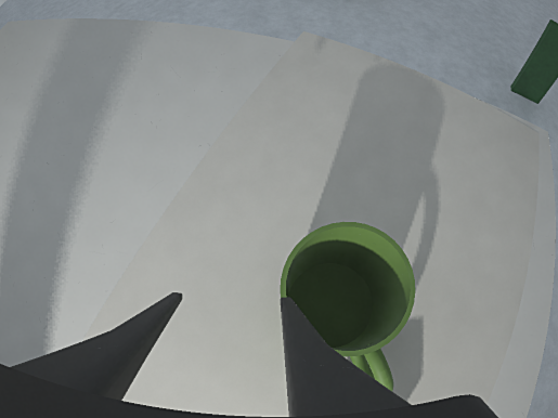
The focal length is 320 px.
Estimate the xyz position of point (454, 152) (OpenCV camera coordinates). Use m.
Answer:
(0.184, -0.057, 0.301)

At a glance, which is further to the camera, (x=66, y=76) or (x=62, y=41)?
(x=62, y=41)

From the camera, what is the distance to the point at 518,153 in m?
0.30

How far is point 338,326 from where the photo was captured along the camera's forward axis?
23.7 cm

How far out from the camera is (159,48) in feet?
1.26

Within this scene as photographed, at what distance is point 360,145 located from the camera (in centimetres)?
30.7

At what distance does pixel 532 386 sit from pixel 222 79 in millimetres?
461

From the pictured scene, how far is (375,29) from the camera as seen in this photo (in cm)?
159.6

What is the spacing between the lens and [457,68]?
146.8 centimetres

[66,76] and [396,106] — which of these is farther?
[66,76]

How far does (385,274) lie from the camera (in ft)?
0.67

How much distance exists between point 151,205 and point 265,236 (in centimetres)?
11.4

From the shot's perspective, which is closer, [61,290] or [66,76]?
[61,290]

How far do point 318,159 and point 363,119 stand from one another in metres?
0.07

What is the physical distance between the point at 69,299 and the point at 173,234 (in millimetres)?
123

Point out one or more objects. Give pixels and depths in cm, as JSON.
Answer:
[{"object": "mug", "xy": [352, 290], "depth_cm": 24.8}]

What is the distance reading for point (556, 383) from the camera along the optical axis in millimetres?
830

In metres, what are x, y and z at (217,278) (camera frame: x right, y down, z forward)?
(-0.051, 0.058, 0.259)
